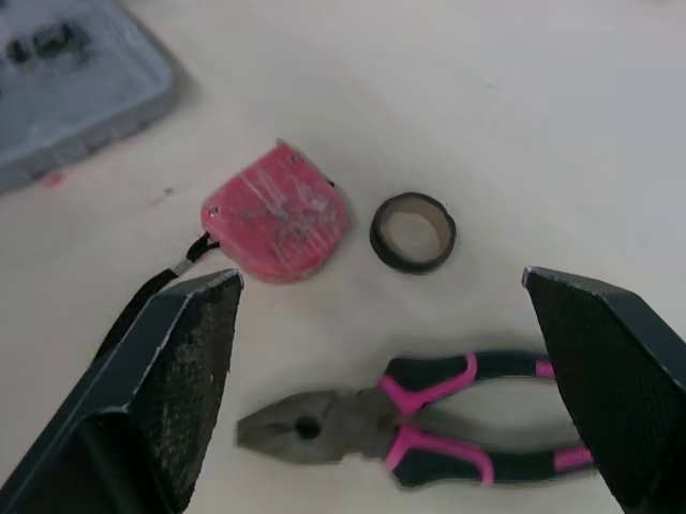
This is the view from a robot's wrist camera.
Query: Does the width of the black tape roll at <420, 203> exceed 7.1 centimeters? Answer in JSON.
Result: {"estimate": false}
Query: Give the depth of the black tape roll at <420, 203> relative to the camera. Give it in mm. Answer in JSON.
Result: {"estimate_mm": 222}
